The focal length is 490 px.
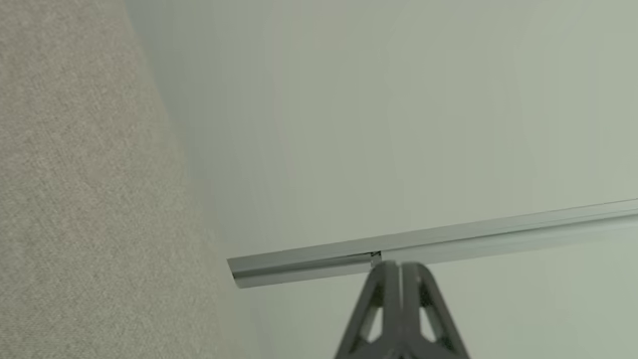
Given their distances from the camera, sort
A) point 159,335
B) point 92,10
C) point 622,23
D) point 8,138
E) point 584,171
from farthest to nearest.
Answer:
point 584,171, point 622,23, point 92,10, point 159,335, point 8,138

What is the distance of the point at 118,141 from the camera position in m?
0.33

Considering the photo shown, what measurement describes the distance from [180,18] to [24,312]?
529 millimetres

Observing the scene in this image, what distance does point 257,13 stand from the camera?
0.67 metres

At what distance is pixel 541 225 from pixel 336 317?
0.39 m

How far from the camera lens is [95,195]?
290mm

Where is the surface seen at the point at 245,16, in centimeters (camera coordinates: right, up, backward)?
(-8.7, 20.3, -67.3)

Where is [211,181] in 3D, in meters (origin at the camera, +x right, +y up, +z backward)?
(-0.153, -0.005, -0.764)

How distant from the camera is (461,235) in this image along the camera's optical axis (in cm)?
77.2

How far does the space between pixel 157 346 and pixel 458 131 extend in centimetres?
52.7

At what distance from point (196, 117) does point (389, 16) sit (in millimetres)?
295

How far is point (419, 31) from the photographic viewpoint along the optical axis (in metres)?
0.66

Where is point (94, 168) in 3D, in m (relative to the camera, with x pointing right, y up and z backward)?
(-0.120, 0.005, -0.295)

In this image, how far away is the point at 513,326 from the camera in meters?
0.83

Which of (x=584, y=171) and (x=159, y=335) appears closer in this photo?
(x=159, y=335)

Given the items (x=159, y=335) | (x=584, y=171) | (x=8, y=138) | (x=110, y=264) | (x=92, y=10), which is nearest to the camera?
(x=8, y=138)

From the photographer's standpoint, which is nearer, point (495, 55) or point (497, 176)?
point (495, 55)

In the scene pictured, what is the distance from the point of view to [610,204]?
72.1cm

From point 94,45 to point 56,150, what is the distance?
9.2 centimetres

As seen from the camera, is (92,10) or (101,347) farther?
(92,10)

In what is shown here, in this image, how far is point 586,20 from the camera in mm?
628

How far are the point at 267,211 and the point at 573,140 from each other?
18.75 inches

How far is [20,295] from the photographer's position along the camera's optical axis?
22.0 cm
